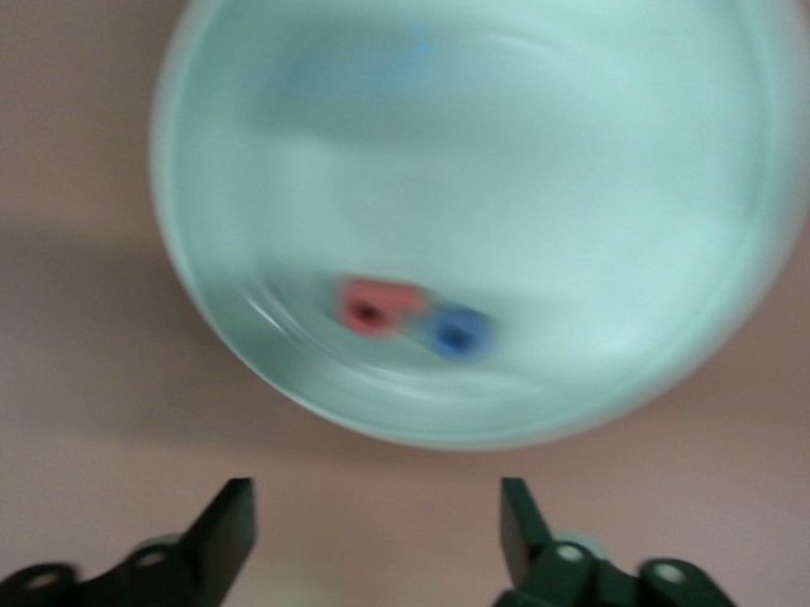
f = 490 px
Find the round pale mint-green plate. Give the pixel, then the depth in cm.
x=480, y=190, 17.2cm
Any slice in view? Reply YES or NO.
NO.
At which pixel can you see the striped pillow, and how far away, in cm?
There isn't a striped pillow in this view.
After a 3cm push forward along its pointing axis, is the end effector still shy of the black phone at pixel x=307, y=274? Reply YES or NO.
This photo doesn't show any black phone.
